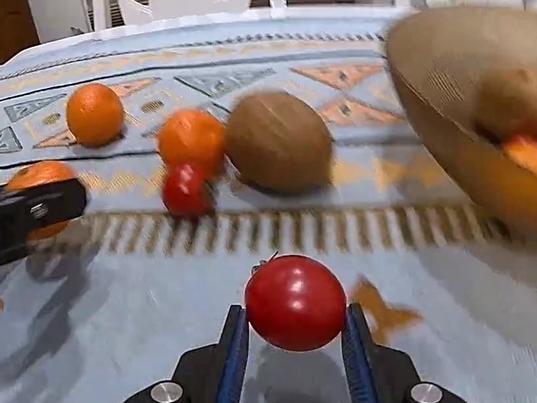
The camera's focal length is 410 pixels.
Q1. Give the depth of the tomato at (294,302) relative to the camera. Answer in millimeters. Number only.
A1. 105

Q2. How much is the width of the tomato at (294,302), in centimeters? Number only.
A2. 2.8

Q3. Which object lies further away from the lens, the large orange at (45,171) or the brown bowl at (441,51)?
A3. brown bowl

